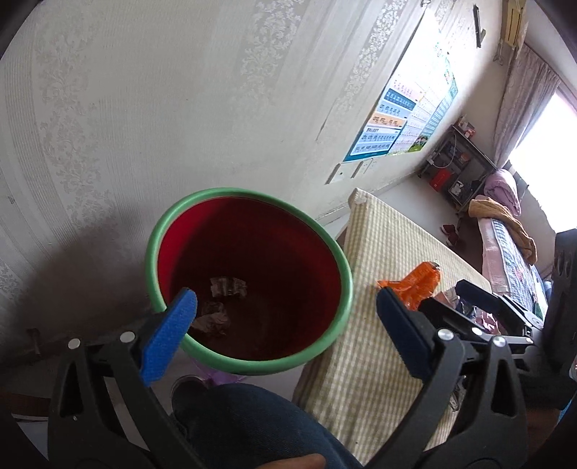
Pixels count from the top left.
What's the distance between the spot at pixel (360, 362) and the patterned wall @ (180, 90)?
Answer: 40.6 centimetres
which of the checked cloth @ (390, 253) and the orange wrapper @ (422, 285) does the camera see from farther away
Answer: the checked cloth
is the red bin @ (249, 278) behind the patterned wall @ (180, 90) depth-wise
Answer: yes
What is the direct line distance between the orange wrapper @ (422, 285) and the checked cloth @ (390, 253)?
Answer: 9.7 centimetres
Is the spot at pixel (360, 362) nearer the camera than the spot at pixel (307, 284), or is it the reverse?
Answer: the spot at pixel (360, 362)
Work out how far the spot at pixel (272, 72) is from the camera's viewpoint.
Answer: 27.6 centimetres
